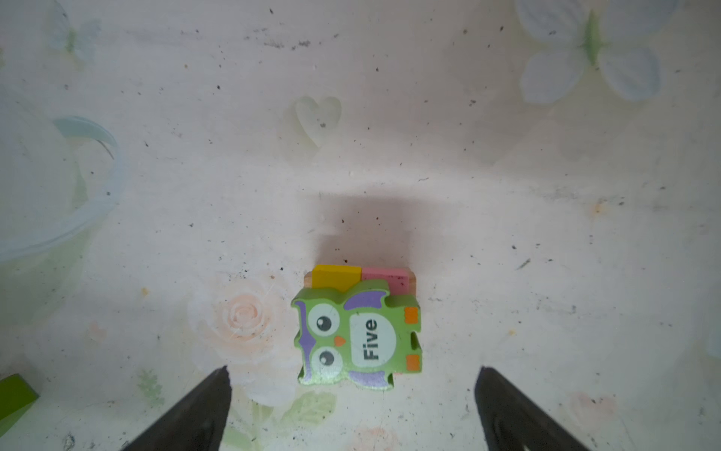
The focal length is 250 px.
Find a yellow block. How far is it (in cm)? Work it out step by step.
Location: (339, 277)
Endpoints: (312, 277), (360, 279)
Apparent size = √((360 − 312)² + (279 − 277)²) = 48 px
True size ≈ 2.9 cm
Depth = focal length × true size / apparent size = 250 × 2.9 / 48 = 15.1 cm
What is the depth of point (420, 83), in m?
0.18
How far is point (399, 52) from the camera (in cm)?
17.5
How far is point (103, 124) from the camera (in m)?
0.20
